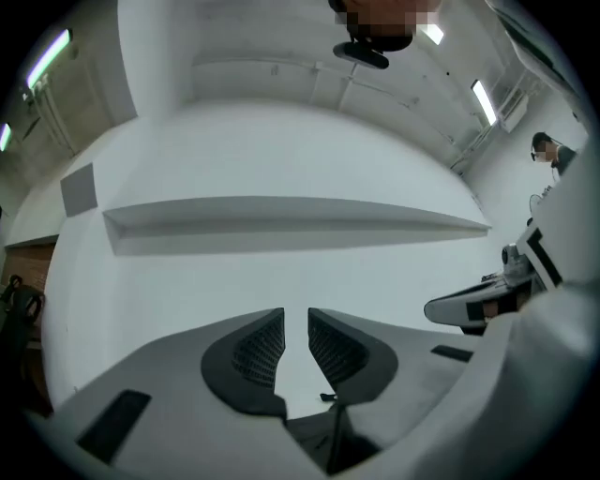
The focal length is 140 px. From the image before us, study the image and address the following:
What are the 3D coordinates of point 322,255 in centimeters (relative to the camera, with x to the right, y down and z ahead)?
(9.8, 6.4, 59.1)

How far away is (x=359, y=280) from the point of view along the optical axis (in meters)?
0.577

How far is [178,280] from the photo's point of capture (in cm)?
42.2

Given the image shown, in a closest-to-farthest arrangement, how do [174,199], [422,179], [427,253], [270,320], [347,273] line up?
1. [270,320]
2. [174,199]
3. [347,273]
4. [427,253]
5. [422,179]

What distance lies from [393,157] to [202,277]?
1506 millimetres

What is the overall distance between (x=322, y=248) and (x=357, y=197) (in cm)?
27.4

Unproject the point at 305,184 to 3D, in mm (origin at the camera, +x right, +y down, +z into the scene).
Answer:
(25, -226, 545)

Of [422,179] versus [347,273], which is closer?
[347,273]

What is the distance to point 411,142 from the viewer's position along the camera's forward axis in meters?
1.639

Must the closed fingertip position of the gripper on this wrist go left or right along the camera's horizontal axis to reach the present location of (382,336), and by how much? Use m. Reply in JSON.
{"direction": "right", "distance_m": 0.031}

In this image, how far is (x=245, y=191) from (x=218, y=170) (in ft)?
0.574

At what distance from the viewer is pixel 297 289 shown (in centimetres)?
51.1

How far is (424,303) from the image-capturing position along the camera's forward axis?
1.958ft

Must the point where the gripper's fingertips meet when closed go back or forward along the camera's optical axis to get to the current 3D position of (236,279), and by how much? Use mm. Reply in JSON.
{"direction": "forward", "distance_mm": 368}

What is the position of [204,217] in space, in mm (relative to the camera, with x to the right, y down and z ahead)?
(-384, -96, 515)

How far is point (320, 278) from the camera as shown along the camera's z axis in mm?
546

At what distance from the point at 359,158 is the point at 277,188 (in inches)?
23.64

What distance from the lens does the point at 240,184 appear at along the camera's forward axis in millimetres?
481

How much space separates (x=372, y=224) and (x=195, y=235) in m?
0.872

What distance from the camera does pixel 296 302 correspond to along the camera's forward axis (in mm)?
490

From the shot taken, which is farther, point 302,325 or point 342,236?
point 342,236

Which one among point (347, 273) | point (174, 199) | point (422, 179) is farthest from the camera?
point (422, 179)

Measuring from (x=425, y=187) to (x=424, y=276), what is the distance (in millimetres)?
704

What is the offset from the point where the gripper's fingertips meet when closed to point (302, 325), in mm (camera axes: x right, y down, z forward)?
(5, 249, 347)

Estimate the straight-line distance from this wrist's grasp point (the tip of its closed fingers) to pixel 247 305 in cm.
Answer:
42.2

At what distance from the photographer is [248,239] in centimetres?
55.3

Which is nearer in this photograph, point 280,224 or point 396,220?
point 280,224
